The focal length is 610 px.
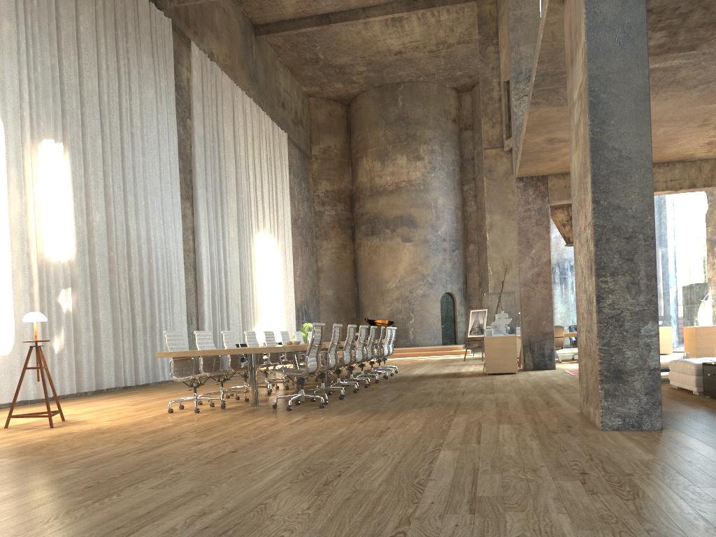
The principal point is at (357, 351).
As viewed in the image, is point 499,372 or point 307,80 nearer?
point 499,372

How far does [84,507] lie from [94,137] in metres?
10.4

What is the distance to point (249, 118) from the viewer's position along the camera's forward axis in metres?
19.5

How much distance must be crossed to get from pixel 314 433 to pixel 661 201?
27.0m

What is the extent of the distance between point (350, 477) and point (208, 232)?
45.7 feet

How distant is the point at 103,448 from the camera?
16.7 ft

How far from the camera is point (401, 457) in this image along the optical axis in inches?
161

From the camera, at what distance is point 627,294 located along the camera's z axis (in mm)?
4705

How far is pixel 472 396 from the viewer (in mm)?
7883

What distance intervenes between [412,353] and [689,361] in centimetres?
1676

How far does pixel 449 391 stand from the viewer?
871cm

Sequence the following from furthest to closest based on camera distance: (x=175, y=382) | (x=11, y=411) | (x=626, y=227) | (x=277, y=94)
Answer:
1. (x=277, y=94)
2. (x=175, y=382)
3. (x=11, y=411)
4. (x=626, y=227)

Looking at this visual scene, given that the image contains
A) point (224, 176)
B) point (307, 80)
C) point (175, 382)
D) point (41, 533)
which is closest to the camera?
point (41, 533)

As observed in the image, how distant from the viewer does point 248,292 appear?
62.0 feet

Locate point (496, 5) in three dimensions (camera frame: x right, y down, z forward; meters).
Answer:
(4.27, -10.71, 19.00)

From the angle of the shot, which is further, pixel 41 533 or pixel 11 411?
pixel 11 411

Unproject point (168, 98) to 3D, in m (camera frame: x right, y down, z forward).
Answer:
(-4.47, -5.99, 14.52)

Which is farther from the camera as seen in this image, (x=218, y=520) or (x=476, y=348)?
(x=476, y=348)

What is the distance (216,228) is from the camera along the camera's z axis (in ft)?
55.3

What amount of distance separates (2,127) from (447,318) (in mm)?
19787

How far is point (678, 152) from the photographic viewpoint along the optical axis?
1095 centimetres

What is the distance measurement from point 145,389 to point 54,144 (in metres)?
4.78

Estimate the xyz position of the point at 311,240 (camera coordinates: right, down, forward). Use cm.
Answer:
(-201, -481, 2654)
